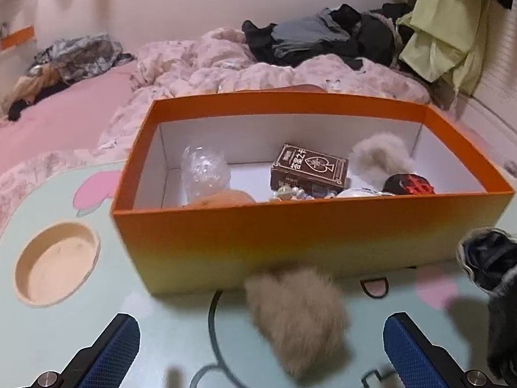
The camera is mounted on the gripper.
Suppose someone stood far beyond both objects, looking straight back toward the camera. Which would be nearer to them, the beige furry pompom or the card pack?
The card pack

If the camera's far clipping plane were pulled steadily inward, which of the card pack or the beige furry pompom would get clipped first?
The card pack

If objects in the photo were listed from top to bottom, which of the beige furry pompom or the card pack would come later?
The beige furry pompom

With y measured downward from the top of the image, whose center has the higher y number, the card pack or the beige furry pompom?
The beige furry pompom

